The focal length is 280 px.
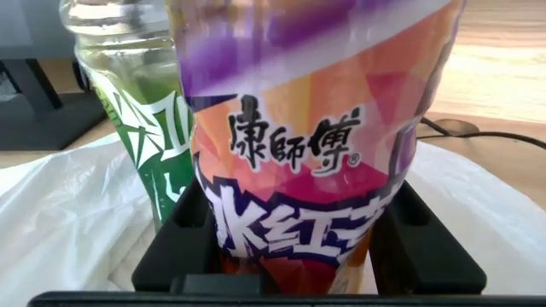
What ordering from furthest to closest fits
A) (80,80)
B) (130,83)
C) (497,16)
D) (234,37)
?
1. (80,80)
2. (497,16)
3. (130,83)
4. (234,37)

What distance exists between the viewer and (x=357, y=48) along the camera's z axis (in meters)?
0.046

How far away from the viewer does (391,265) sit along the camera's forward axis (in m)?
0.080

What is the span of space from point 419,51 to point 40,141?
48.0cm

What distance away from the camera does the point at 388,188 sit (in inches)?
2.57

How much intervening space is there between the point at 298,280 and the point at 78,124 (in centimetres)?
45.8

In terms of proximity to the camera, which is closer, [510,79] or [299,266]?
[299,266]

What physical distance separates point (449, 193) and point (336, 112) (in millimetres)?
136

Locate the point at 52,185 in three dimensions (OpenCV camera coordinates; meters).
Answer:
(-0.139, 0.020, 0.176)

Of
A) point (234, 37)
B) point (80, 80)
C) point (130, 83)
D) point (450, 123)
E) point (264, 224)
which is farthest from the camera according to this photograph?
point (80, 80)

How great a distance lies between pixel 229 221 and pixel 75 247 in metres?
0.179

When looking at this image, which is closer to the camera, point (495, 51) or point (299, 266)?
point (299, 266)

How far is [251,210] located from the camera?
6.4cm

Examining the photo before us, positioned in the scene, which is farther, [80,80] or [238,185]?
[80,80]

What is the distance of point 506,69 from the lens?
32.5cm

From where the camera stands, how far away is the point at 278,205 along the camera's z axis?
6.2 cm

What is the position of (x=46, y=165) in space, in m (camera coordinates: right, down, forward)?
(-0.140, 0.008, 0.172)

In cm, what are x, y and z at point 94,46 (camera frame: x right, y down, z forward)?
(-7.1, -4.3, 11.1)

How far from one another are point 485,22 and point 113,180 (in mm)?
406

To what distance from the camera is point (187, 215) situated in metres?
0.087

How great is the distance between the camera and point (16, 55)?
37.8 cm

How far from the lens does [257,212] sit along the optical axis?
6.4 cm

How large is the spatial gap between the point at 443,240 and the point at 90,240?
0.216 m
